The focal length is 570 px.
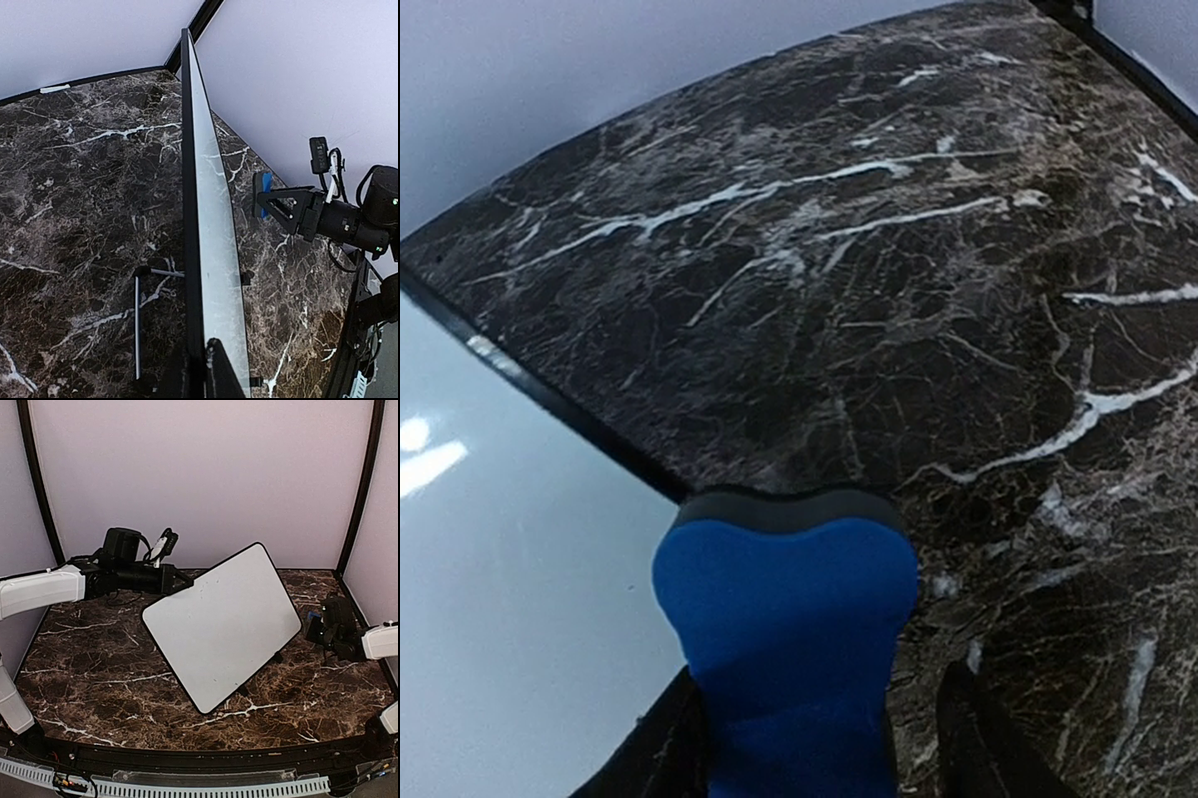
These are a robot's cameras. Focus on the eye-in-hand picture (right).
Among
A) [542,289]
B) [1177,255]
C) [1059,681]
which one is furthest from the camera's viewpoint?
[542,289]

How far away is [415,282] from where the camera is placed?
116 millimetres

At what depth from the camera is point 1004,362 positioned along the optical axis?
193mm

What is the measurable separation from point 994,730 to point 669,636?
3.65 inches

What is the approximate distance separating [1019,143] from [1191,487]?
17.9cm

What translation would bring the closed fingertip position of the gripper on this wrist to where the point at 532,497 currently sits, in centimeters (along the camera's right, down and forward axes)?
(-7.0, -2.8, 3.4)

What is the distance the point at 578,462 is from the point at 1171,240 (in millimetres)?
234

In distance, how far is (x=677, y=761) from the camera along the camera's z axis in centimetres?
7.4

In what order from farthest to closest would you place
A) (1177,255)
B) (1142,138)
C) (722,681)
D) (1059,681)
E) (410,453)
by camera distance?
(1142,138)
(1177,255)
(1059,681)
(410,453)
(722,681)

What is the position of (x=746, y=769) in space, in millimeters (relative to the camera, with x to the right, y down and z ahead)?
(-9, 60, 80)

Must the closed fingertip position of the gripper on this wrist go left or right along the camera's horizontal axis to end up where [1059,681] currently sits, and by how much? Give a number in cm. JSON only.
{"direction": "right", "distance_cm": 7.1}

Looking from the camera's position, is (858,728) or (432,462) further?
(432,462)

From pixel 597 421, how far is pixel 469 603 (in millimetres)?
58

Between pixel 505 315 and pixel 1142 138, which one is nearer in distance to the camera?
pixel 1142 138

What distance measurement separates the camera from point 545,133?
39.6cm

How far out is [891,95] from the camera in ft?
0.94

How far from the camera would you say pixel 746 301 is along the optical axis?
0.787ft

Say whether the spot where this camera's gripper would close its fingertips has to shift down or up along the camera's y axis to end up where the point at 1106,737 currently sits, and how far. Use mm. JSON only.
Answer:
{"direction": "down", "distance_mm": 46}

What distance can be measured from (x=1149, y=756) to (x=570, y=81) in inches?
19.96

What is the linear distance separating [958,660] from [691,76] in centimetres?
42.1

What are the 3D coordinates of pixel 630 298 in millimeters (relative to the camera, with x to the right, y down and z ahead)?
(-81, -48, 263)

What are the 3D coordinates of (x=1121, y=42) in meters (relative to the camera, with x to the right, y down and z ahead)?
(0.246, -0.278, 0.332)

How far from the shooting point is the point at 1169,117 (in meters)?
0.23

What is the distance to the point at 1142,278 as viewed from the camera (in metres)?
0.19

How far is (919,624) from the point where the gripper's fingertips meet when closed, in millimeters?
76

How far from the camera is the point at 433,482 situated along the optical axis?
0.389ft

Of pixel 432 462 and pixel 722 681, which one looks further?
pixel 432 462
